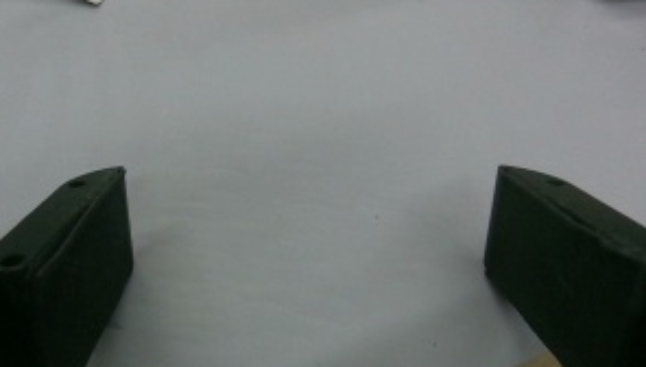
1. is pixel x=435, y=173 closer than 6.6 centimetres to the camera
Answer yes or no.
No
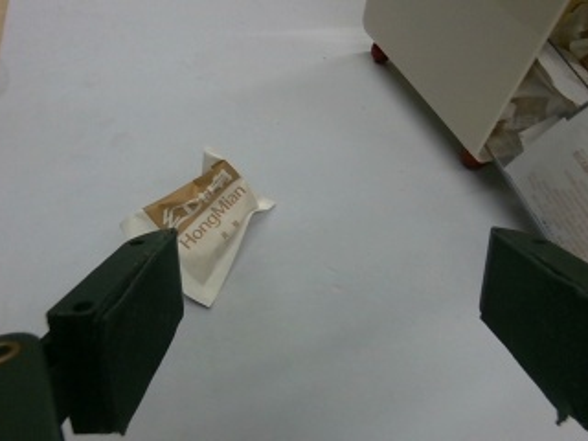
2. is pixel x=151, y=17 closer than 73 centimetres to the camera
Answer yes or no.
Yes
